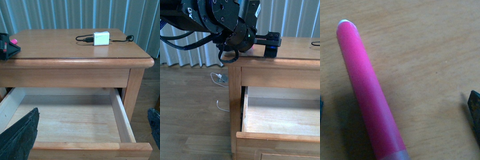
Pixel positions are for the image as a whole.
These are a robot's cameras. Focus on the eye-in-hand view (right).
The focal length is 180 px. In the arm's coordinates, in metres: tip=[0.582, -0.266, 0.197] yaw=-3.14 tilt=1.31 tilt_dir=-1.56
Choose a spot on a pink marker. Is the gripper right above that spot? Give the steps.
Pink marker: pixel (367, 98)
Going straight down, the gripper lands at: (390, 107)
Gap right in the picture ~ -0.013 m
Gap up in the picture ~ -0.002 m
Picture right, in the arm's axes = (cos(yaw), sin(yaw)) = (cos(-3.14), sin(-3.14)) = (-1.000, -0.002)
Picture up, in the arm's axes = (-sin(yaw), cos(yaw)) = (0.002, -1.000)
Move = gap right * picture right + gap up * picture up = -0.013 * (-1.000, -0.002) + (-0.002) * (0.002, -1.000) = (0.013, 0.002) m
Goal = tip + move = (0.582, -0.266) + (0.013, 0.002) = (0.595, -0.264) m
Length of the move = sqrt(0.013**2 + 0.002**2) = 0.013 m
Lined up (within 0.02 m)? 0.013 < 0.02, so yes
